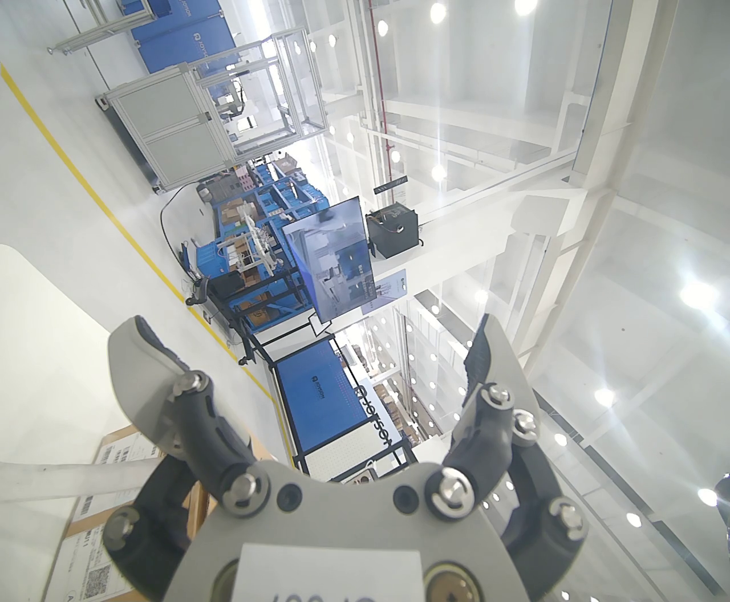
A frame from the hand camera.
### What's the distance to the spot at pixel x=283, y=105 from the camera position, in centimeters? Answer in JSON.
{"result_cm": 334.0}

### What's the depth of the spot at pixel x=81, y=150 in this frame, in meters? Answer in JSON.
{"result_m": 1.693}

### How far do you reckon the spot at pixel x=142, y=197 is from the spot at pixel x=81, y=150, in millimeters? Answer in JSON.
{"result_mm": 767}

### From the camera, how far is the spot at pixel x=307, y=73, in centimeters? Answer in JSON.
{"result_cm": 298.2}

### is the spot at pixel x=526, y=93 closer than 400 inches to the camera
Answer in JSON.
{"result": true}

